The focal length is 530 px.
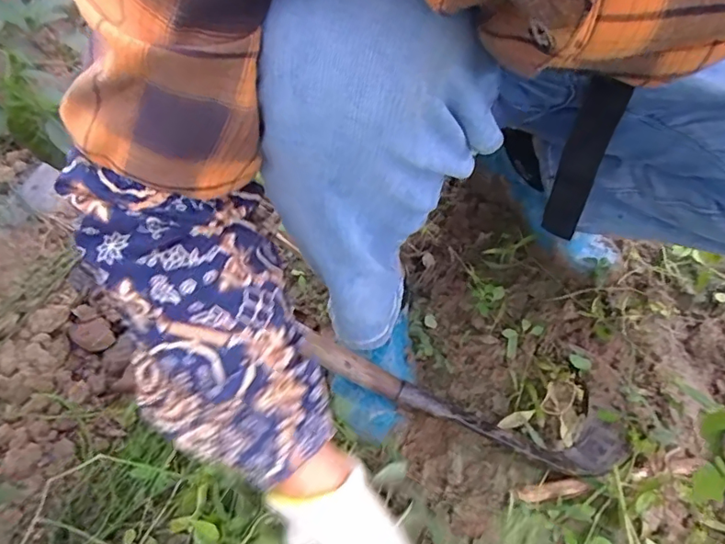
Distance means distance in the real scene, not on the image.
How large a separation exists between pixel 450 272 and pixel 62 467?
473mm

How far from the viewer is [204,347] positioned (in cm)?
30.6

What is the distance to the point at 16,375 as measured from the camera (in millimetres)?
549

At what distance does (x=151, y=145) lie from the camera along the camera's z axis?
0.26 meters

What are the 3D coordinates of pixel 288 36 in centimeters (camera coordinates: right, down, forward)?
(-3.0, -9.5, 21.3)

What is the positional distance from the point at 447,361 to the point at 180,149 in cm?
39.9

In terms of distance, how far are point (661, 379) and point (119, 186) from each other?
1.877ft

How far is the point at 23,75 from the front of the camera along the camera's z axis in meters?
0.48

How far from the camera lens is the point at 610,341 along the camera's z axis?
60.5cm

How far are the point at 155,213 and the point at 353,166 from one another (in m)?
0.12

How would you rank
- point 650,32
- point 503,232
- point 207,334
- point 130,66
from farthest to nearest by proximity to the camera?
point 503,232 > point 207,334 > point 130,66 > point 650,32

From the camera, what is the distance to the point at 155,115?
0.24 metres

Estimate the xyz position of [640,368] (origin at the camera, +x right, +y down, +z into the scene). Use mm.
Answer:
(314, 108, 593)

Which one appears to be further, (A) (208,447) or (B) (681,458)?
(B) (681,458)

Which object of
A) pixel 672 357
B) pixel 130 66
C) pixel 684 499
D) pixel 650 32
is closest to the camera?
pixel 650 32

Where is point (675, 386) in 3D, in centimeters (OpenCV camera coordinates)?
(33.9, 12.4, 57.0)

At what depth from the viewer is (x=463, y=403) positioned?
556 mm

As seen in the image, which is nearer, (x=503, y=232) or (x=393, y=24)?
(x=393, y=24)

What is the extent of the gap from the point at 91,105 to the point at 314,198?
116 mm

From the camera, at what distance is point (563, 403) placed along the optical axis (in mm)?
535

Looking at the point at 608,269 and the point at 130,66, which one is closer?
the point at 130,66

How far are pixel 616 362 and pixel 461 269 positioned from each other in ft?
0.68

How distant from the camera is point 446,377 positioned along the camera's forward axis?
57.2 centimetres
